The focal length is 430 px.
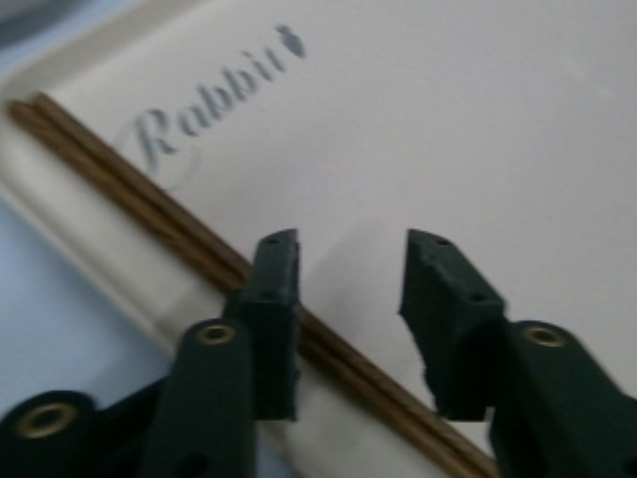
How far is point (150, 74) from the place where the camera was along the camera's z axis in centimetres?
17.2

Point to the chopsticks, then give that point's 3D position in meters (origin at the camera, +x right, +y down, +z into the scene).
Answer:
(140, 204), at (-0.060, -0.012, 0.144)

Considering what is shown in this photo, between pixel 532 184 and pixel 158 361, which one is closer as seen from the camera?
pixel 158 361

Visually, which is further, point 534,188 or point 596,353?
point 534,188

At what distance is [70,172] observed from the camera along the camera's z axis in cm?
14.8

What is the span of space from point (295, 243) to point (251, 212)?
0.186 feet

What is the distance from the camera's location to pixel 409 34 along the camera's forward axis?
207 mm

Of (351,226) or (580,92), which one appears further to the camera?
(580,92)

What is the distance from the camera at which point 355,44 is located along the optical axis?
0.649 feet

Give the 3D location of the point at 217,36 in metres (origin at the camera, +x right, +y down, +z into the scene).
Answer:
(-0.044, -0.088, 0.187)

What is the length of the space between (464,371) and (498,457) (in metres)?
0.01

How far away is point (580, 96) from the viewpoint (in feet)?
0.68

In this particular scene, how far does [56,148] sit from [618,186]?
0.730 feet

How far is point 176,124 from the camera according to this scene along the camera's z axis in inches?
6.47

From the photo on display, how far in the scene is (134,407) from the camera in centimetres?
6.5

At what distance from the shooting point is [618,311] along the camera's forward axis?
0.16 m

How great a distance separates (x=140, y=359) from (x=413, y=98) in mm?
149

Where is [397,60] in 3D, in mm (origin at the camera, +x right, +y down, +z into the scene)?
(36, -82, 198)
